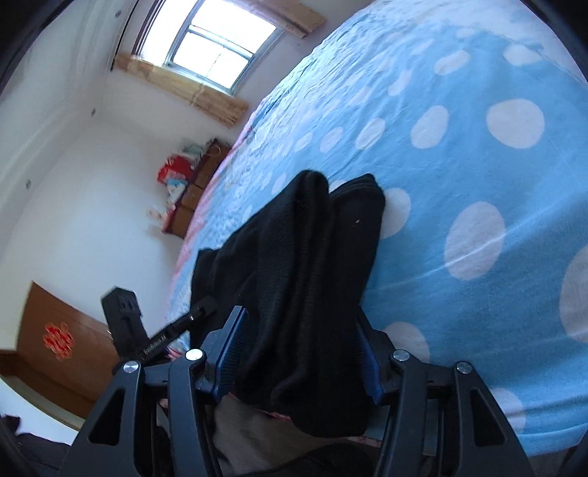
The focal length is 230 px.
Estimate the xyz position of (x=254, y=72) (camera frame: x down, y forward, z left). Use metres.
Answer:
(-1.878, 1.770, 0.437)

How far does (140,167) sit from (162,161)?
334 mm

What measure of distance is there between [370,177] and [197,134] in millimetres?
3016

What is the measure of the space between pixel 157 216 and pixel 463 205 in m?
2.609

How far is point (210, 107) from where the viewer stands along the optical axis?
2.000m

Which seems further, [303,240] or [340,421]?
[303,240]

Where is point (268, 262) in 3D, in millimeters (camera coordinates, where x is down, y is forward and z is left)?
(6, 125, 16)

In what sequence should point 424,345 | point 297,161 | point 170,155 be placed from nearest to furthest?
1. point 424,345
2. point 297,161
3. point 170,155

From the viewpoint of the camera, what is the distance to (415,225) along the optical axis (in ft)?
0.304

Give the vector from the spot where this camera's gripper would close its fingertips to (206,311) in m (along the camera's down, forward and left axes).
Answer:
(0.032, 0.113, 0.106)

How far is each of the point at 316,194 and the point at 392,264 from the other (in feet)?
0.182

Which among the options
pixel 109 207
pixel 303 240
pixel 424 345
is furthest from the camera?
pixel 109 207

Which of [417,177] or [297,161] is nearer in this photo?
[417,177]

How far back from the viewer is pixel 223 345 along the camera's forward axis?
0.083m

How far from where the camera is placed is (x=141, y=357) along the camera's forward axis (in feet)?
0.607

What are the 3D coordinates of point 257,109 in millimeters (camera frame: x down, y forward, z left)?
(-897, 1202, 248)

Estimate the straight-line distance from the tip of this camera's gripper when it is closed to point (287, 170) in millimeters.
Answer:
184

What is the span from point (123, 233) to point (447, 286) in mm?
2684

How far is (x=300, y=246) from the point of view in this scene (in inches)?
4.47

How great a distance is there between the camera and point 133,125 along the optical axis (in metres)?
2.171

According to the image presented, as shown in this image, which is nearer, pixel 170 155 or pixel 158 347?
pixel 158 347

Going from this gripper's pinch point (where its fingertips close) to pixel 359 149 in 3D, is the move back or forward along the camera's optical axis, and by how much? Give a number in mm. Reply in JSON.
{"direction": "forward", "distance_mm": 22}

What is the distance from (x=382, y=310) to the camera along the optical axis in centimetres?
9.4

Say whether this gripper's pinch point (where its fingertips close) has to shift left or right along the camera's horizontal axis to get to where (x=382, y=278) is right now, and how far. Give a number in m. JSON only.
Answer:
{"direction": "right", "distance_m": 0.039}

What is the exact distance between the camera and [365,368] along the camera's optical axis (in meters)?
0.079

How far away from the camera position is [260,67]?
5.632 ft

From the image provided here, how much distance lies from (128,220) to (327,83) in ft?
8.431
